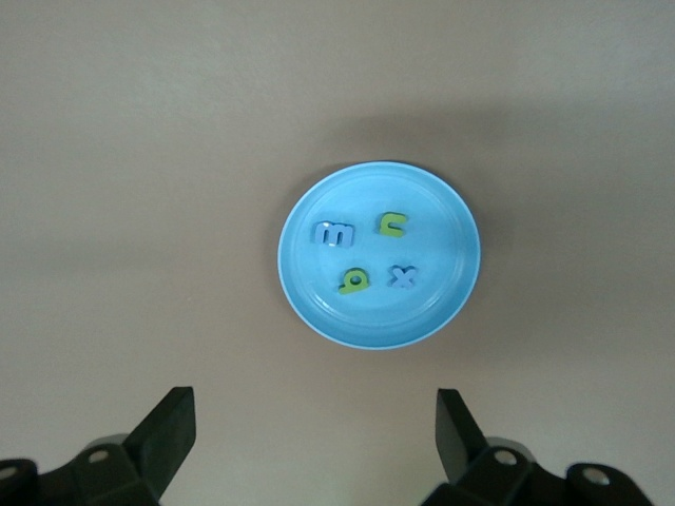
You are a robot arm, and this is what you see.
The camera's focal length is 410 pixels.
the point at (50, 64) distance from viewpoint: 367 millimetres
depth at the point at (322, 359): 479 millimetres
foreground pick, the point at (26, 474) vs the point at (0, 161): The point at (26, 474)
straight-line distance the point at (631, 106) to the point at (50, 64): 534 millimetres
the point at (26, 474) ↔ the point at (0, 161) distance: 423 millimetres
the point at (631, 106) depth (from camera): 377 millimetres
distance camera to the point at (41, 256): 433 millimetres
